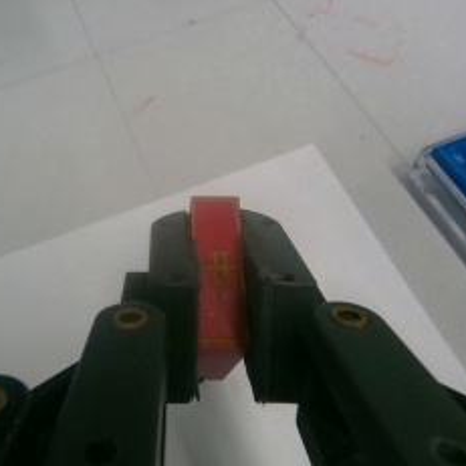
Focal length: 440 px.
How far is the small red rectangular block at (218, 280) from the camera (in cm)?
9.8
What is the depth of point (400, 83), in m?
0.18
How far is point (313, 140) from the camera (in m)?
0.17
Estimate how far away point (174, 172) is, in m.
0.17
